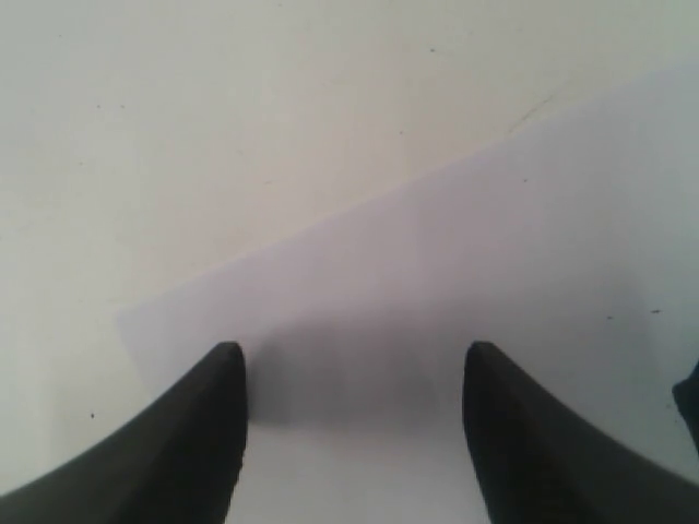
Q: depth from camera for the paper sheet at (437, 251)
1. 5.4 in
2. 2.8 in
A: 1
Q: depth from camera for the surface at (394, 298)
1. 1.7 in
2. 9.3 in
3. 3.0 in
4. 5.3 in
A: 4
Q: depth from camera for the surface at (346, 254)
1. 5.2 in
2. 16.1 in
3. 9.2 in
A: 1
